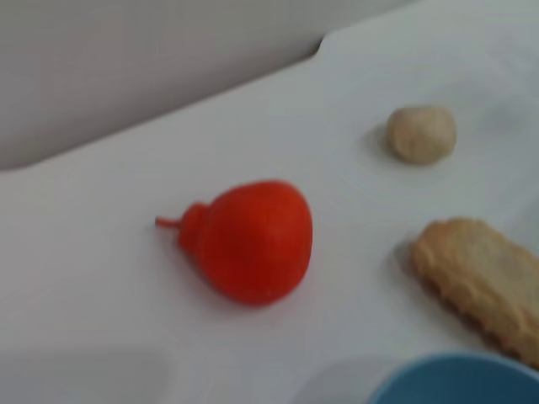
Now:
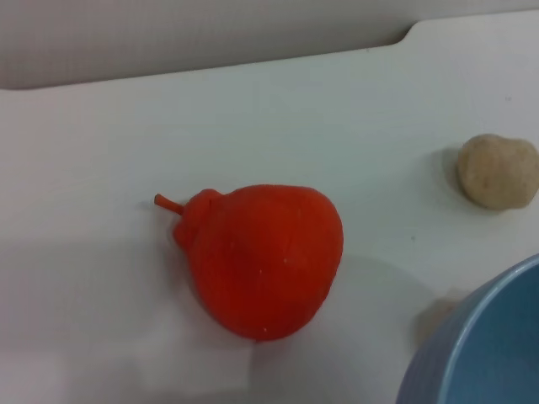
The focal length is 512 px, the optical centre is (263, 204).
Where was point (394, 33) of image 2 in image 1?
[308, 47]
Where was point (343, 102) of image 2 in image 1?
[283, 111]
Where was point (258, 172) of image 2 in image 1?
[230, 182]
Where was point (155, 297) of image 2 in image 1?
[176, 293]
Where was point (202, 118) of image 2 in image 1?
[174, 151]
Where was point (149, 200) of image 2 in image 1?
[150, 223]
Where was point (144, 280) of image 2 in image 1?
[164, 283]
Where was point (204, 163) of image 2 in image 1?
[185, 185]
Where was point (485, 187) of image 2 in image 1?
[411, 147]
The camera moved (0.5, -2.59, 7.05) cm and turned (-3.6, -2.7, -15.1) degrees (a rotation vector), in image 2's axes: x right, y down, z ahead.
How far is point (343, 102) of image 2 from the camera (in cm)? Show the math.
Same point in image 1: (283, 111)
Lens distortion: small
Corrected for the turn = (283, 111) rotated by (3.6, 2.7, 15.1) degrees = (336, 89)
Shift in y = 89 - 102 = -13 px
Pixels from centre = 89 - 204 = -115 px
Depth = (focal length × move down - pixels from centre × move ahead) / shift = (512 × (-2.59) - (-115) × 7.05) / (-13) = (-1326.08 - (-810.75)) / (-13) = -515.33 / (-13) = 39.6 cm
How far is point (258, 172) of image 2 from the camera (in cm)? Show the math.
Same point in image 1: (230, 182)
Lens distortion: small
Corrected for the turn = (230, 182) rotated by (3.6, 2.7, 15.1) degrees = (265, 145)
Shift in y = 145 - 172 = -27 px
Pixels from centre = 145 - 204 = -59 px
Depth = (focal length × move down - pixels from centre × move ahead) / shift = (512 × (-2.59) - (-59) × 7.05) / (-27) = (-1326.08 - (-415.95)) / (-27) = -910.13 / (-27) = 33.7 cm
